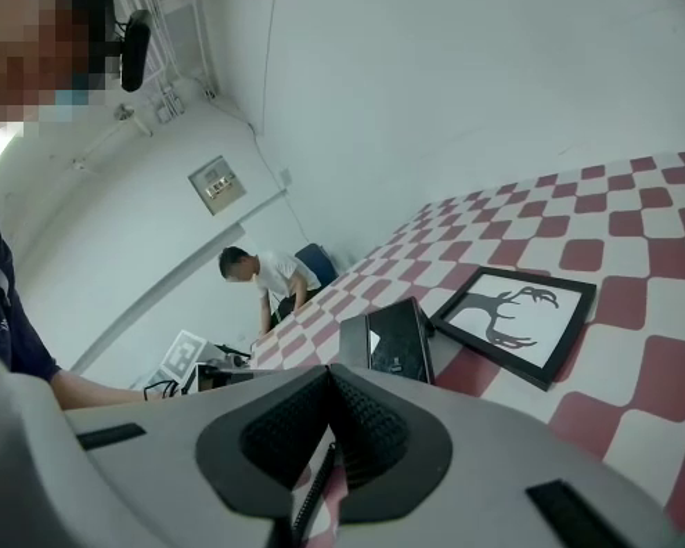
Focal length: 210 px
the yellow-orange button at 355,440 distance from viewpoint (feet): Not in this picture
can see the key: No
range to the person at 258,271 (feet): 4.9
